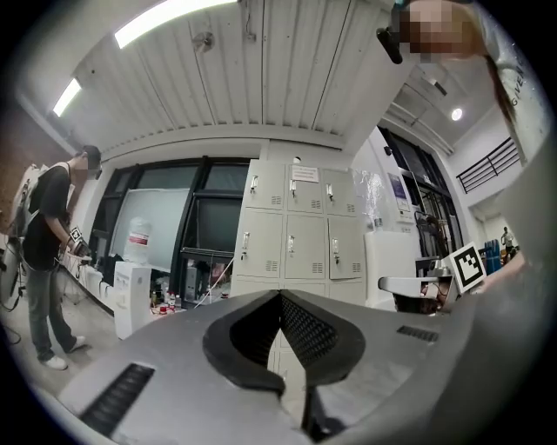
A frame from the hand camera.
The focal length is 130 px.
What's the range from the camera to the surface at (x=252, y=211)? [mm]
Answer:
891 mm
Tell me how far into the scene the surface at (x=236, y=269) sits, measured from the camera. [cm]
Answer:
76.3 cm
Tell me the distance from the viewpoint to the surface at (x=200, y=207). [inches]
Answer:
67.9 in
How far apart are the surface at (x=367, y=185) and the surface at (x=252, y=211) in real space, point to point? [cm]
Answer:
110.3 cm
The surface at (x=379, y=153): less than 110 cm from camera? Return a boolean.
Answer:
False
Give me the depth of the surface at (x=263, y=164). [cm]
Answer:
102.4 cm
